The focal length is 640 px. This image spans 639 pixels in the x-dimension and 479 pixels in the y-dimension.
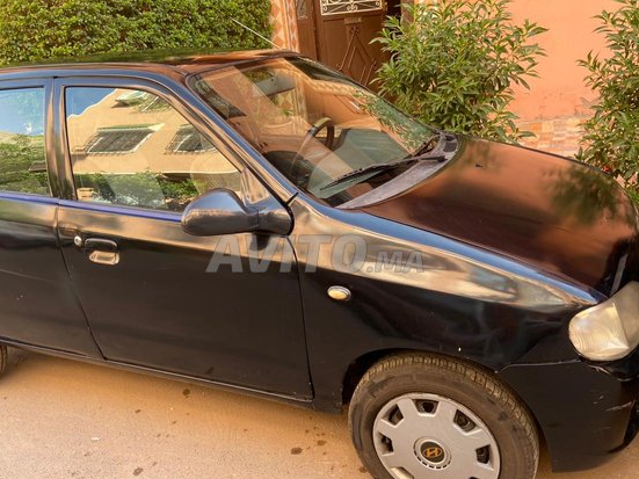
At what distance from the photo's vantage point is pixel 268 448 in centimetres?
292

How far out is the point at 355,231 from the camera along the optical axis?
7.51 feet

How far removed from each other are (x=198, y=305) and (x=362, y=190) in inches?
32.1

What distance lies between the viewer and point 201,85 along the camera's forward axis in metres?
2.66

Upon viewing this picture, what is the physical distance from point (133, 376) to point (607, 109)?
11.7 feet

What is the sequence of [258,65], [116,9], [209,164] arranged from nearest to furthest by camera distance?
[209,164] < [258,65] < [116,9]

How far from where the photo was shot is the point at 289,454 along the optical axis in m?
2.87

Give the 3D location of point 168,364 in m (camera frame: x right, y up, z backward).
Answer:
(-0.68, -0.57, -2.86)

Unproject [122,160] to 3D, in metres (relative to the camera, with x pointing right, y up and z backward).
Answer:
(-0.86, 0.34, -2.79)

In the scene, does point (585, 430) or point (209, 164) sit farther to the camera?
point (209, 164)

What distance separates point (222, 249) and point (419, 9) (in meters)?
2.84

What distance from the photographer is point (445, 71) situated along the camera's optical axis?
4.45 meters

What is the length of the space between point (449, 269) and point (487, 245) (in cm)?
16

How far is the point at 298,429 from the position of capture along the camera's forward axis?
3024mm

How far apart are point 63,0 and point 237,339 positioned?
4.08 metres

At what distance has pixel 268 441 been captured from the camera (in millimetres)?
2965

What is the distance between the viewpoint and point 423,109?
4.58 meters

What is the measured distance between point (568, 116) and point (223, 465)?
530 cm

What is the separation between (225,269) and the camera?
2.48 meters

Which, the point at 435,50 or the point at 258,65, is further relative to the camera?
the point at 435,50

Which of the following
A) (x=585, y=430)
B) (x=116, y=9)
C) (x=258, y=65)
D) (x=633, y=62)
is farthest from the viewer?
(x=116, y=9)

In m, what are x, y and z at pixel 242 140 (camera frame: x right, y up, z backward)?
(-0.30, 0.39, -2.50)
